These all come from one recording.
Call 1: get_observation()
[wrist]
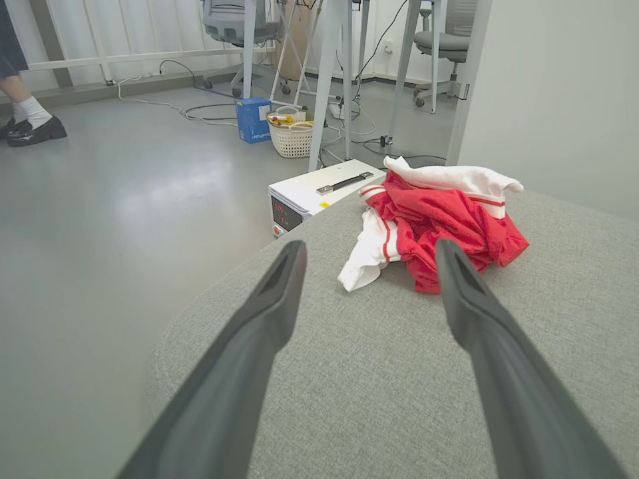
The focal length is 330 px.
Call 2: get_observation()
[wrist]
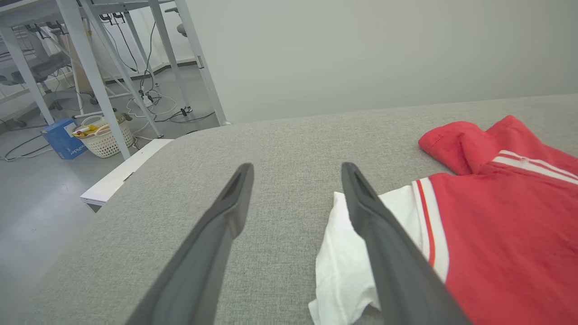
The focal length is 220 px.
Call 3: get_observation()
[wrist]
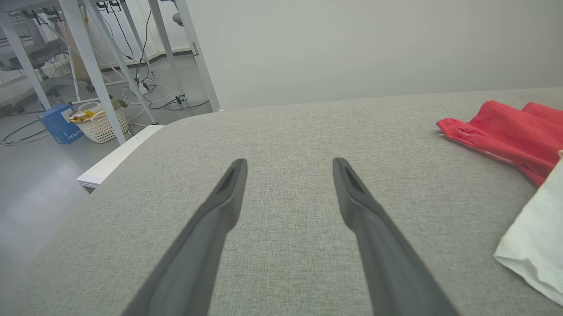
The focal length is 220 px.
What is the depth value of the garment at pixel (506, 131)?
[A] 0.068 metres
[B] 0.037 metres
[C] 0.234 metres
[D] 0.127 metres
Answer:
[C] 0.234 metres
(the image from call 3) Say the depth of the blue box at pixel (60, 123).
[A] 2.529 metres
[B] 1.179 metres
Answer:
[B] 1.179 metres
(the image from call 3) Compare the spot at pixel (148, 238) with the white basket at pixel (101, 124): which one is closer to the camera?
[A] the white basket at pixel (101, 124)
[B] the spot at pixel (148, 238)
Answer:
[B] the spot at pixel (148, 238)
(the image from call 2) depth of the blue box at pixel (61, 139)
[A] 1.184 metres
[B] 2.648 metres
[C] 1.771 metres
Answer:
[A] 1.184 metres
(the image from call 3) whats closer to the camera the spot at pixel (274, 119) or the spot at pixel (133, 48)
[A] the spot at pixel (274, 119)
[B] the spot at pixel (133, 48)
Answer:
[A] the spot at pixel (274, 119)
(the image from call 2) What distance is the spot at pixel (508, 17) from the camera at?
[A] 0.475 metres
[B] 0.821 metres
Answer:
[A] 0.475 metres
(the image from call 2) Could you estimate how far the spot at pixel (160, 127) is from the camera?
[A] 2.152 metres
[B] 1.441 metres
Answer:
[B] 1.441 metres
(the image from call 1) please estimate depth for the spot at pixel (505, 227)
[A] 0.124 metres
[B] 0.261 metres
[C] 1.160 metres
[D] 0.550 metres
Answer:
[B] 0.261 metres
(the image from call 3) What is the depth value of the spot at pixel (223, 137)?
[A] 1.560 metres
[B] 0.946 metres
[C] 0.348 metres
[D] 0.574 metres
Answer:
[C] 0.348 metres
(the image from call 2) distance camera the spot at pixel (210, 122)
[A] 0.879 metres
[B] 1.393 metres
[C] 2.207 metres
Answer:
[B] 1.393 metres
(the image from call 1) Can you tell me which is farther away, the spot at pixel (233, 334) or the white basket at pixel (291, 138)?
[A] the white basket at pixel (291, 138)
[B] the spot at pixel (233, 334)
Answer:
[A] the white basket at pixel (291, 138)
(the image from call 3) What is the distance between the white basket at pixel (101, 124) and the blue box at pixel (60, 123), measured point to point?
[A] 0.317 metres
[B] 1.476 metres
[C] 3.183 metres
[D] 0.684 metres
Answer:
[A] 0.317 metres
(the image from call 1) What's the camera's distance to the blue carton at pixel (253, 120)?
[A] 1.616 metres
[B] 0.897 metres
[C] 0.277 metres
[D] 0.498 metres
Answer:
[A] 1.616 metres
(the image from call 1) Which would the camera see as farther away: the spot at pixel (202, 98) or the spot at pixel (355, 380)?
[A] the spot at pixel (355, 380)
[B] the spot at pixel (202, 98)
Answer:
[B] the spot at pixel (202, 98)
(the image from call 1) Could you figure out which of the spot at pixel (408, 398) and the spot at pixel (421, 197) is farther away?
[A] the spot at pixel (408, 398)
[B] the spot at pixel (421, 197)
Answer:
[B] the spot at pixel (421, 197)
